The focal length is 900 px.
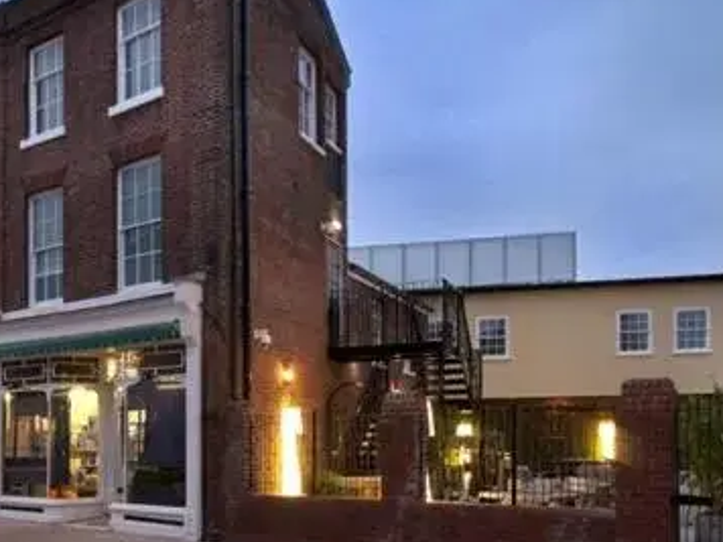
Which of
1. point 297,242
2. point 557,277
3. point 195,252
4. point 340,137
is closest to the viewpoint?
point 195,252

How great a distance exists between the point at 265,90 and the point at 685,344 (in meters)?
19.6

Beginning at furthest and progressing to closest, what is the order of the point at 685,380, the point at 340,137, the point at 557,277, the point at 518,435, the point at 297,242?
the point at 557,277
the point at 685,380
the point at 340,137
the point at 297,242
the point at 518,435

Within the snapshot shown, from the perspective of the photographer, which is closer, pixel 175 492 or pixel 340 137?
pixel 175 492

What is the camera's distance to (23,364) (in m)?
16.1

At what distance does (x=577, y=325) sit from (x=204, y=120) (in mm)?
19617

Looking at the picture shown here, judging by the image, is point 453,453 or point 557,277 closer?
point 453,453

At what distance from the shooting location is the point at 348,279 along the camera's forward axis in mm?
19786

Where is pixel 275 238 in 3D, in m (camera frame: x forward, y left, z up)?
(15.59, 1.51, 0.54)

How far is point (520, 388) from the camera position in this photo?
102ft

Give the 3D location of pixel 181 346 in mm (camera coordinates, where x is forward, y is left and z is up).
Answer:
(14007, 2838, -1169)

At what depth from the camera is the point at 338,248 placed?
19112 millimetres

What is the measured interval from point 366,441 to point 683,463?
6.03 metres

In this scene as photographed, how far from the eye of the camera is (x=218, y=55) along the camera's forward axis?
14533 millimetres

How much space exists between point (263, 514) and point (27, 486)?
19.2 feet

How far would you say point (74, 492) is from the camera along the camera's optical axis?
1562 cm

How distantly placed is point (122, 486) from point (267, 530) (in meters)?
4.07

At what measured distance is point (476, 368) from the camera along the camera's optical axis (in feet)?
70.0

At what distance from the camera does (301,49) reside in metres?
17.8

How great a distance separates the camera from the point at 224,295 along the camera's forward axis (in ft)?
45.7

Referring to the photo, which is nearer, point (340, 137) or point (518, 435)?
point (518, 435)

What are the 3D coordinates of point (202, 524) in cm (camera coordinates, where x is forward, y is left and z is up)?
(1308, 238, -380)

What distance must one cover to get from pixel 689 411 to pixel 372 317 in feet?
32.8
